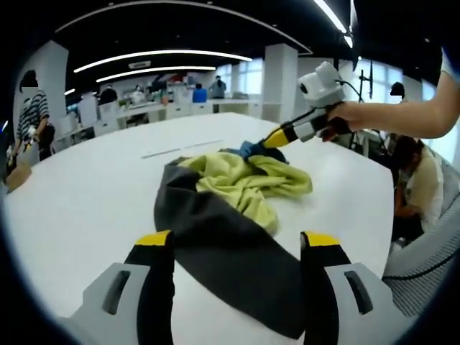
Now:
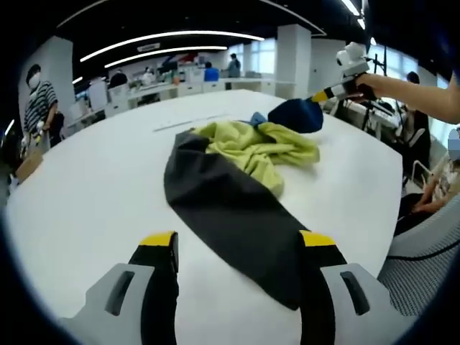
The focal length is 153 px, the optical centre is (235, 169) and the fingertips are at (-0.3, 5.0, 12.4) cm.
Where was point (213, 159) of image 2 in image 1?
[204, 198]
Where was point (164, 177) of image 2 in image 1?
[154, 211]
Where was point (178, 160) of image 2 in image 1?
[168, 196]
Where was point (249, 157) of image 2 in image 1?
[241, 193]
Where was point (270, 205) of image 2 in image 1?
[265, 244]
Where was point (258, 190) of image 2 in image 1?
[252, 230]
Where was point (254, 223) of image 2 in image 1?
[249, 263]
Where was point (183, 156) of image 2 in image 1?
[174, 193]
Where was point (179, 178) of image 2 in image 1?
[170, 215]
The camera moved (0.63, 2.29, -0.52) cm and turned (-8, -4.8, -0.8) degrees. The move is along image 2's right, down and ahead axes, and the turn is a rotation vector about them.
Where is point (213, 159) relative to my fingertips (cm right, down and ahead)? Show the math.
In image 1: (204, 198)
Lens distortion: small
Corrected for the turn = (204, 198) rotated by (8, 4.8, 0.8) degrees = (217, 176)
Disparity in y = 176 - 159 = 17 px
Pixels from centre = 176 - 169 = 7 px
Depth = (focal length * move down - pixels from centre * move ahead) / disparity = (153 * 2.29 - 7 * (-0.52)) / 17 = (350.37 - (-3.64)) / 17 = 354.01 / 17 = 20.8 cm
Right of the camera = (x - centre x) * depth / focal length = (213 - 235) * 20.8 / 153 = -3.0 cm
Down from the camera = (y - centre y) * depth / focal length = (159 - 169) * 20.8 / 153 = -1.4 cm
Offset = (right, down, depth) - fingertips = (-3.0, -1.4, 20.8) - (-0.3, 5.0, 12.4) = (-2.7, -6.4, 8.4) cm
Between the fingers? no
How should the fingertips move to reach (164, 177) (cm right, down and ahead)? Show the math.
In image 1: (154, 211)
Lens distortion: too large to triangulate
Depth by eye ≈ 22.0 cm
Right of the camera ≈ -11.1 cm
Down from the camera ≈ 1.3 cm
Offset = (right, down, depth) - fingertips = (-11.1, 1.3, 22.0) - (-0.3, 5.0, 12.4) = (-10.8, -3.7, 9.6) cm
Between the fingers? no
